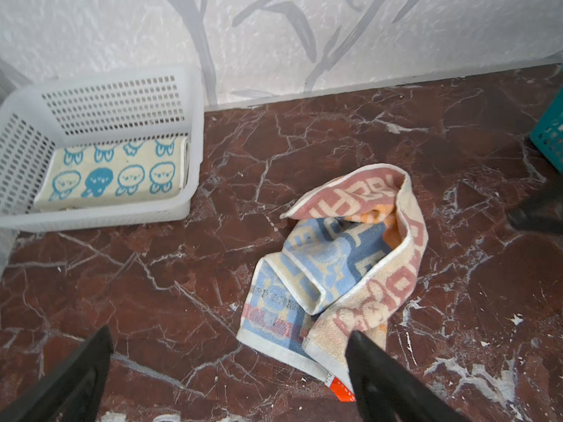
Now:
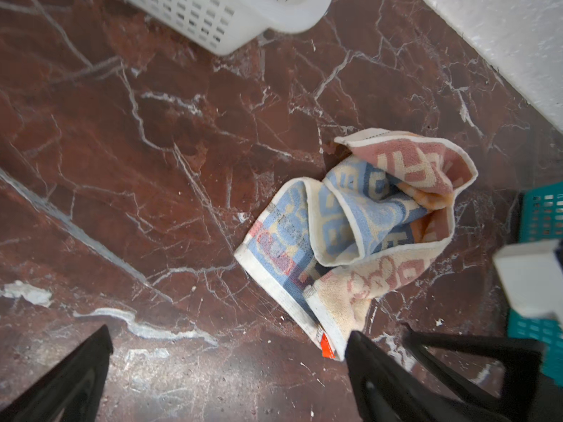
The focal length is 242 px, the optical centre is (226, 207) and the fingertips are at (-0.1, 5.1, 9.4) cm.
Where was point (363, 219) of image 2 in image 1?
[311, 263]
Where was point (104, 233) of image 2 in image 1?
[148, 359]
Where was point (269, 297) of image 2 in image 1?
[282, 364]
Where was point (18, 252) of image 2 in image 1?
[104, 391]
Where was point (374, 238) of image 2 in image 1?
[325, 273]
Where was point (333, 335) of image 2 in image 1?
[342, 375]
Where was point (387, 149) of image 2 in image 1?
[313, 204]
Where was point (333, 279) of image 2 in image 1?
[321, 323]
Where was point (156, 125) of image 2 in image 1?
[161, 276]
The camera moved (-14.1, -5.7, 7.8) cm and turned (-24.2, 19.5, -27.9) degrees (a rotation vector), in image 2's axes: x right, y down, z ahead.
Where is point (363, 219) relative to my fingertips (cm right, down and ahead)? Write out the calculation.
Same point in image 1: (311, 263)
Lens distortion: small
Without the rotation = (311, 263) rotated by (24.2, -19.5, 27.9) degrees = (217, 174)
Disparity in x = 217 − 363 = -146 px
Pixels from centre = 217 − 226 = -9 px
Depth = (focal length × move right − pixels from centre × move ahead) ÷ disparity = (242 × (-14.1) − (-9) × 7.8) ÷ (-146) = (-3412.2 − (-70.2)) ÷ (-146) = -3342 ÷ (-146) = 22.9 cm
Right of the camera = (x − centre x) × depth ÷ focal length = (363 − 226) × 22.9 ÷ 242 = 13.0 cm
Down from the camera = (y − centre y) × depth ÷ focal length = (219 − 207) × 22.9 ÷ 242 = 1.1 cm
Offset = (right, down, depth) − fingertips = (13.0, 1.1, 22.9) − (-0.1, 5.1, 9.4) = (13.1, -4.0, 13.5) cm
Between the fingers? no
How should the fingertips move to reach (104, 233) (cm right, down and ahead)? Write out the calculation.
Same point in image 1: (148, 359)
Lens distortion: small
Without the rotation = (148, 359) rotated by (24.2, -19.5, 27.9) degrees = (15, 185)
Disparity in x = 15 − 104 = -89 px
Pixels from centre = 15 − 226 = -211 px
Depth = (focal length × move right − pixels from centre × move ahead) ÷ disparity = (242 × (-14.1) − (-211) × 7.8) ÷ (-89) = (-3412.2 − (-1645.8)) ÷ (-89) = -1766.4 ÷ (-89) = 19.8 cm
Right of the camera ≈ -10.0 cm
Down from the camera ≈ 1.9 cm
Offset = (right, down, depth) − fingertips = (-10.0, 1.9, 19.8) − (-0.1, 5.1, 9.4) = (-9.9, -3.2, 10.4) cm
Between the fingers? no
